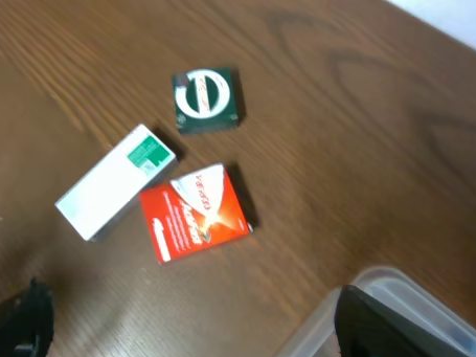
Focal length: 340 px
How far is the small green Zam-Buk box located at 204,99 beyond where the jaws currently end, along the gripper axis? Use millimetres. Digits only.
281

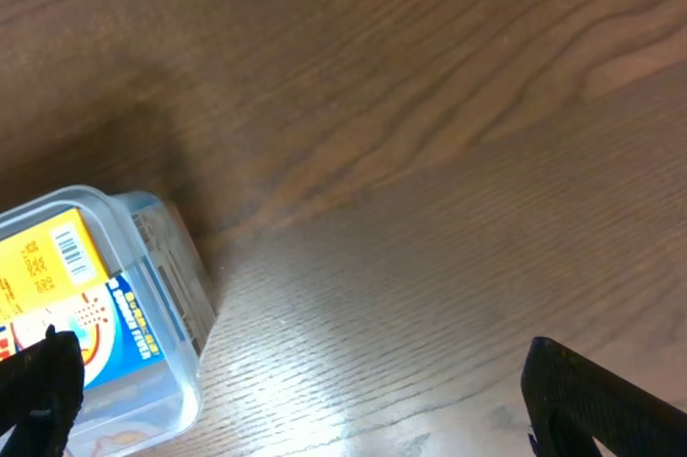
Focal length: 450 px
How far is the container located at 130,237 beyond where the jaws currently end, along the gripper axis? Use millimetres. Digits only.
119

